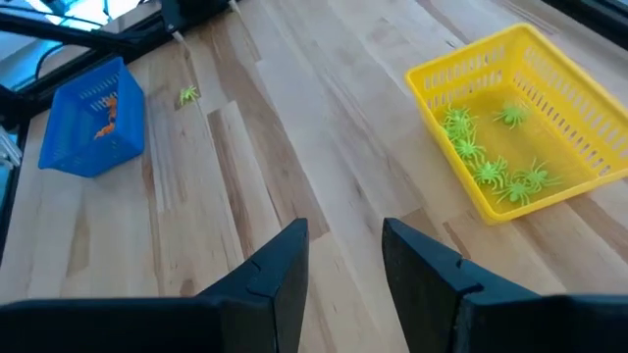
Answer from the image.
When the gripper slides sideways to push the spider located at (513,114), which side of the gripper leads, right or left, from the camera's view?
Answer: Right.
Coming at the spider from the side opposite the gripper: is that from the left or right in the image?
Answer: Right.
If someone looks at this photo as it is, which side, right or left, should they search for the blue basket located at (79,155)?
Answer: Left.
